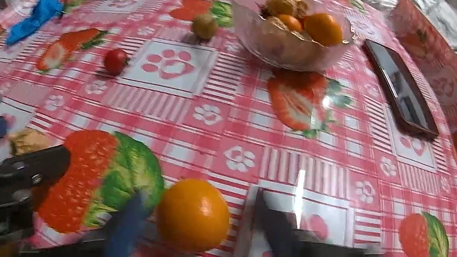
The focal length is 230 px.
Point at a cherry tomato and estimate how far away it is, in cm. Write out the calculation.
Position in the image: (117, 58)
Opposite edges: (107, 72), (123, 49)
Span in pixels = √((123 − 107)² + (72 − 49)²) = 28 px
Actual span ≈ 2.3 cm
Distance = focal length × actual span / span in pixels = 230 × 2.3 / 28 = 18.9 cm
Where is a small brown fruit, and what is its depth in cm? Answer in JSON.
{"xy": [205, 26], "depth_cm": 20.3}
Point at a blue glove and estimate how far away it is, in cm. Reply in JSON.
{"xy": [48, 6], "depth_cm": 25.6}
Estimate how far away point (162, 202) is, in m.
0.100
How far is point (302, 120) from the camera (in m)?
0.160
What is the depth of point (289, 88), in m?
0.181
